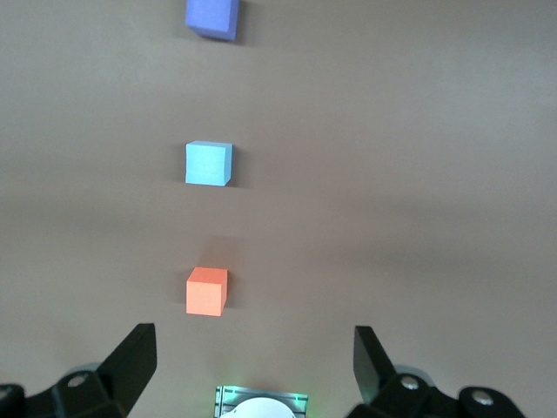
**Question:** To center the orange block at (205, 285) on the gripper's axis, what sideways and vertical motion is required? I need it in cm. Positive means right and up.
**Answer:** -11.3, -11.4

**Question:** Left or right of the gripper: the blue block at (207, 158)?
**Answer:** left

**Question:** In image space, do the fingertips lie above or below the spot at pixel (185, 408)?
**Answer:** above

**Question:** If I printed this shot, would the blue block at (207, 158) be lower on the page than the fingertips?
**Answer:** no

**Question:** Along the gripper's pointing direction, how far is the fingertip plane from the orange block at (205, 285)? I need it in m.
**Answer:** 0.399

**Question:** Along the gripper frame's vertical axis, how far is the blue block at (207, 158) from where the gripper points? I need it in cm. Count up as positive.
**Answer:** 9.7

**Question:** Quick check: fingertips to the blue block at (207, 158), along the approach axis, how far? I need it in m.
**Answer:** 0.361

